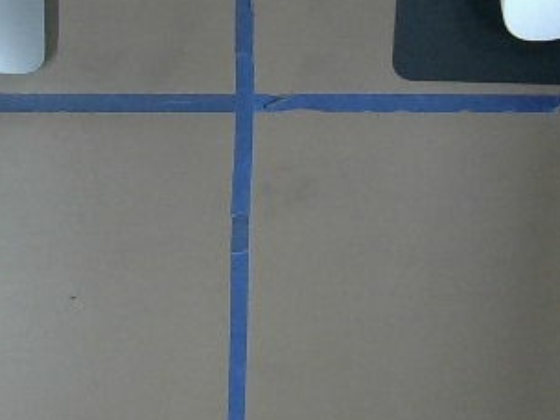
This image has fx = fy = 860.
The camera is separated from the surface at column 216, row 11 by 45.1 centimeters.
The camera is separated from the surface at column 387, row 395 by 52.1 centimeters.
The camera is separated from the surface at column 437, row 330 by 51.6 centimeters.
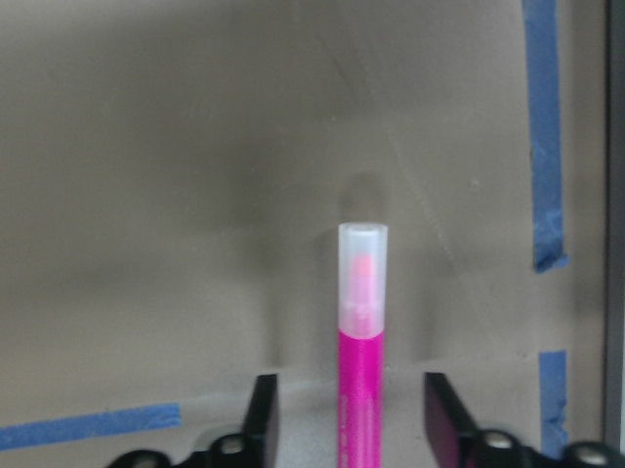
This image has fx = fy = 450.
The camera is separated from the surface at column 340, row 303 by 15.0 centimeters.
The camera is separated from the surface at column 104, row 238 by 15.0 centimeters.
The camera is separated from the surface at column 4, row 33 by 13.6 centimeters.
